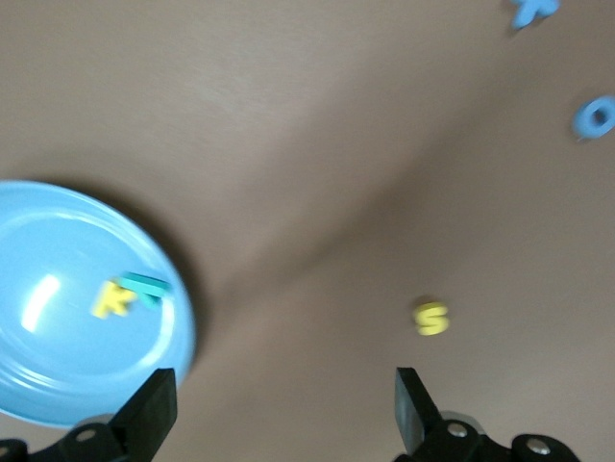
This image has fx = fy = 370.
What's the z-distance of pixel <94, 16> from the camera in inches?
9.1 in
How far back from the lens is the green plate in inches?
not visible
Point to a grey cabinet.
grey cabinet not visible
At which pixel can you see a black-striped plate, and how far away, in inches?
not in the image
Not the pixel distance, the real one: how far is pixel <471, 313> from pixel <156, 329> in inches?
9.8 in
